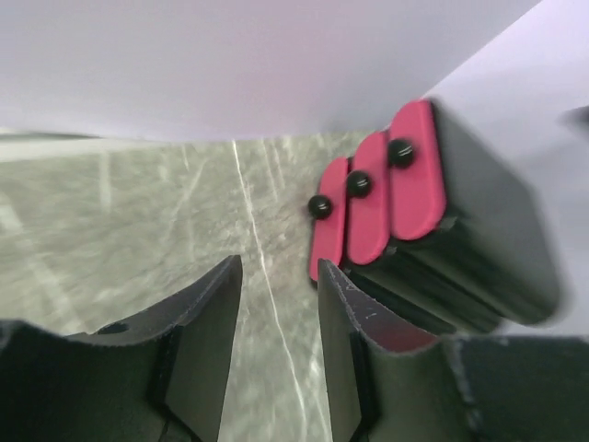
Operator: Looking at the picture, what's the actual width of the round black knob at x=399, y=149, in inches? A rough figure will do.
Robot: 1 in, roughly.
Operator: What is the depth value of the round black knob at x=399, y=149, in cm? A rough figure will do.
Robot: Its depth is about 33 cm.
